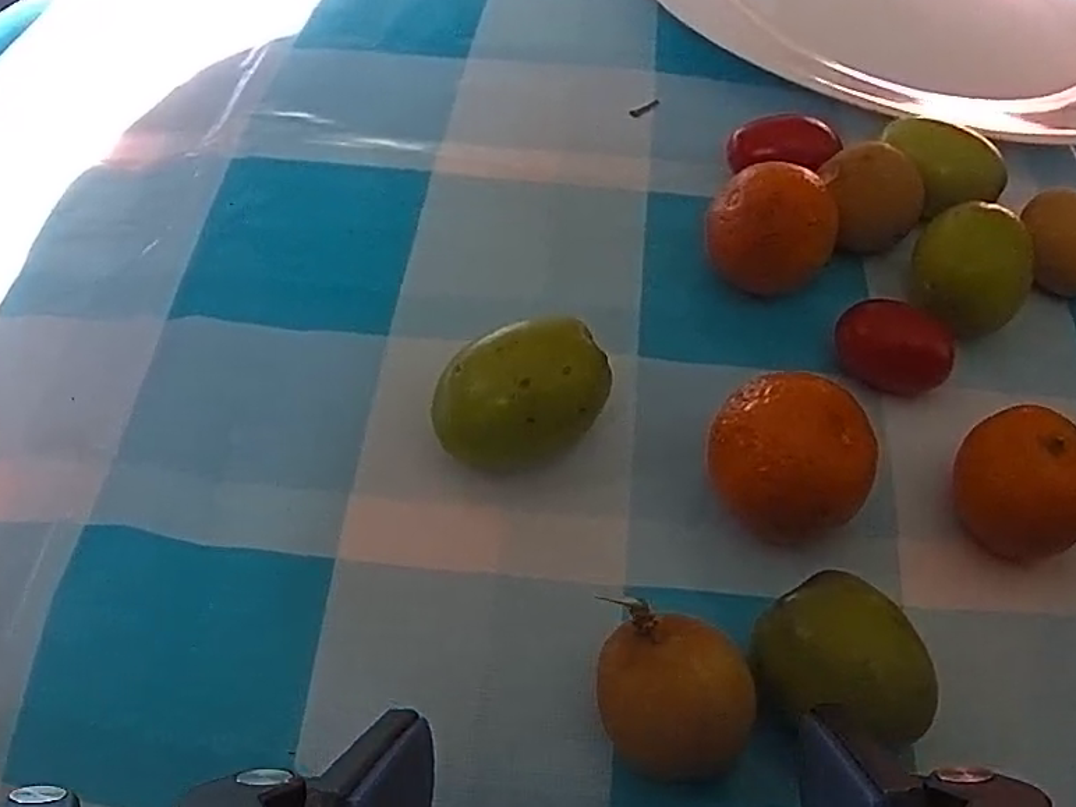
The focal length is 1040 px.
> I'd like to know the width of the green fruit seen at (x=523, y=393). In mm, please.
37 millimetres.
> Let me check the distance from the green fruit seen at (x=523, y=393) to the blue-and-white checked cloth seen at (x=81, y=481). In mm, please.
100 millimetres.
